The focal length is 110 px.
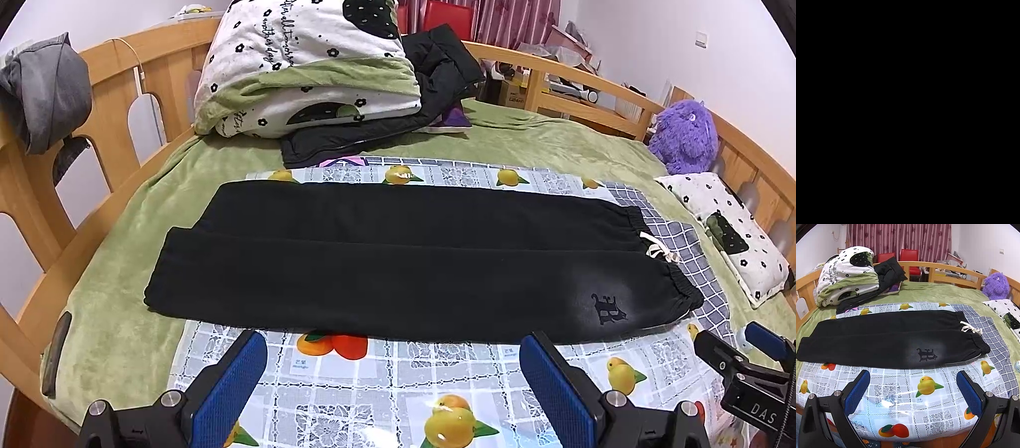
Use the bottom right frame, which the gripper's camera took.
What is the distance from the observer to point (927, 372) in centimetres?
32.7

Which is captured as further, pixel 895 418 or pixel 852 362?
pixel 852 362

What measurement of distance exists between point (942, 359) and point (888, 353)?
0.618 ft

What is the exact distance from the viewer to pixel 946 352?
0.364 metres

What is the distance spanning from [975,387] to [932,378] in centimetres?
25.4

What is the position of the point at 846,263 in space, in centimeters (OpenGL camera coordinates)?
(-44.9, 52.5, -53.5)

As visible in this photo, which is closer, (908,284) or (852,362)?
(852,362)

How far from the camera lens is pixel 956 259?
1.566m

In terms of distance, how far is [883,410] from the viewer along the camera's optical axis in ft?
0.752

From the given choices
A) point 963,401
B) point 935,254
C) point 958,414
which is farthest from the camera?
point 935,254

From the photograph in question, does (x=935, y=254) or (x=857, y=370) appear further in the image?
(x=935, y=254)

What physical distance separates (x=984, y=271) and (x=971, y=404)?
1888mm

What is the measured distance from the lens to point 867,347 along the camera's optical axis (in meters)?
0.383

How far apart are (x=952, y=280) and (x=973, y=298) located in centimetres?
34.1

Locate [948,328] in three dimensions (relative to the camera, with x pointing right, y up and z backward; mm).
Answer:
(189, 36, -472)

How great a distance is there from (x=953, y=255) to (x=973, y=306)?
69.54 inches

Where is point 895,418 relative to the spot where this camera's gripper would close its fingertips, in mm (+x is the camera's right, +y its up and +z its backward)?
(-45, -171, -88)

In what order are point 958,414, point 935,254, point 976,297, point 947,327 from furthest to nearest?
point 935,254 > point 976,297 > point 947,327 > point 958,414

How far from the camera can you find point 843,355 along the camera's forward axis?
1.177 feet

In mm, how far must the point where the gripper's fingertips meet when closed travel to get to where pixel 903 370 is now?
219

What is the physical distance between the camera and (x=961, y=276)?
1.722 meters

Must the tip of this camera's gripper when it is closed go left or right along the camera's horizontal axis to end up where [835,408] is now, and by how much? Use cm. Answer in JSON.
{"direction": "left", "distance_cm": 5.8}

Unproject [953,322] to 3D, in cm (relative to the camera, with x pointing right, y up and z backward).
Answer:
(22.9, 7.4, -50.6)

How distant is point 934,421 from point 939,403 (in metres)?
0.053

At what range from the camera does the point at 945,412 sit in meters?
0.220

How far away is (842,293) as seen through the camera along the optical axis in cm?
62.9

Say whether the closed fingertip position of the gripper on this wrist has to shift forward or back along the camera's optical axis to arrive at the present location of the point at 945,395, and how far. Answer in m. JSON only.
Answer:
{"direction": "forward", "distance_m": 0.132}
